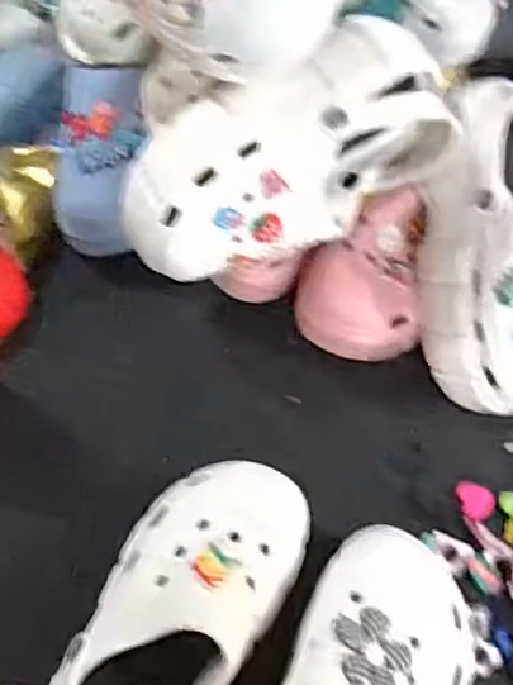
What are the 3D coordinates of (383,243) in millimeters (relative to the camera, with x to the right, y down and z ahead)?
(106, -83, 624)

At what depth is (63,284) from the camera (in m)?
0.652

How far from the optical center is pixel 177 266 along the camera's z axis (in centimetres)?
55.5

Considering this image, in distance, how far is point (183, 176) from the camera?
0.521 metres

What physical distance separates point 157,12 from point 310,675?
43.4cm

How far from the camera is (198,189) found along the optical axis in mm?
526

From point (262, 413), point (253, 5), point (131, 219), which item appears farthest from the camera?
point (262, 413)

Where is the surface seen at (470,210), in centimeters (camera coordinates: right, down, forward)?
(16.1, -10.0, 56.1)

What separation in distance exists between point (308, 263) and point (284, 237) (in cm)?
6.3

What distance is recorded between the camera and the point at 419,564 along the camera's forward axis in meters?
0.514

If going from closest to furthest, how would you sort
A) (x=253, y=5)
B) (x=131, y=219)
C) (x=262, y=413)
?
(x=253, y=5) → (x=131, y=219) → (x=262, y=413)

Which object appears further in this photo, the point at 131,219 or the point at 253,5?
the point at 131,219

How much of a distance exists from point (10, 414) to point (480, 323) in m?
0.380

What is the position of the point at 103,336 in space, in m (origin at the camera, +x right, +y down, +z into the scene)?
(-0.133, -0.006, 0.636)

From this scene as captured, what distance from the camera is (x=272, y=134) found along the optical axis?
1.696 ft

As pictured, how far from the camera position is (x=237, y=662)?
440 millimetres

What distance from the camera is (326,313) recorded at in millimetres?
619

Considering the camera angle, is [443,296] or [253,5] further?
[443,296]

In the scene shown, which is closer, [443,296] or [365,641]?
[365,641]

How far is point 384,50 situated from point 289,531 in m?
0.351

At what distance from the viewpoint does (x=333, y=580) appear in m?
0.509

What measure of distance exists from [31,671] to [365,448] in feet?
0.978

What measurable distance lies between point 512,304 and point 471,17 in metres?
0.379
